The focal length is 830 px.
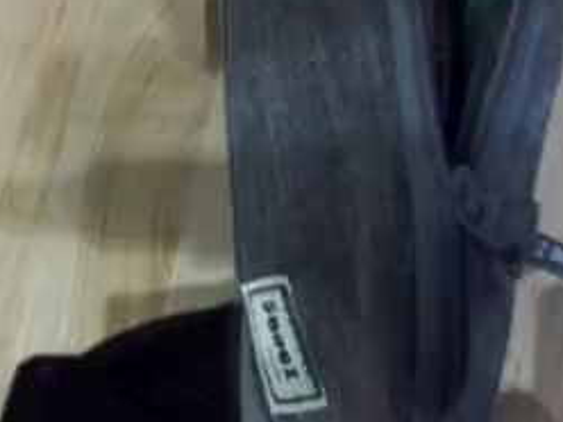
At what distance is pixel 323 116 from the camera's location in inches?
8.26

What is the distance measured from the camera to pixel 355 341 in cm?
20.1

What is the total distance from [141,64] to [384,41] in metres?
0.105

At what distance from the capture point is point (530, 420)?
0.862 feet

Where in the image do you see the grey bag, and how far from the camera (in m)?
(355, 141), 0.203 m

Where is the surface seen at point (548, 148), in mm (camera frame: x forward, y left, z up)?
(276, -87, 20)

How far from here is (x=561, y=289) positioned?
0.270 metres

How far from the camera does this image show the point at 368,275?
199 millimetres

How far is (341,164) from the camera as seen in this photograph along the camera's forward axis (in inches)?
8.10

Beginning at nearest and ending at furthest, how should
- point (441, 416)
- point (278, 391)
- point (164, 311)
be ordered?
point (441, 416), point (278, 391), point (164, 311)

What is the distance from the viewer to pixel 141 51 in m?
0.280

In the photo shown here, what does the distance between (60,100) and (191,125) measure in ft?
0.148

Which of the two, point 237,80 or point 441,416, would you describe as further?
point 237,80

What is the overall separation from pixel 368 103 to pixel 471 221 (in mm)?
37

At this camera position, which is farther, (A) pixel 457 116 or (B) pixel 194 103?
(B) pixel 194 103

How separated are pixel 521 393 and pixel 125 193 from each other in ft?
0.469

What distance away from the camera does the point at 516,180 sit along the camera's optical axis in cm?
20.4

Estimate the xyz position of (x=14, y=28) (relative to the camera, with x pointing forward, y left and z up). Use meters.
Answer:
(0.280, 0.090, 0.062)
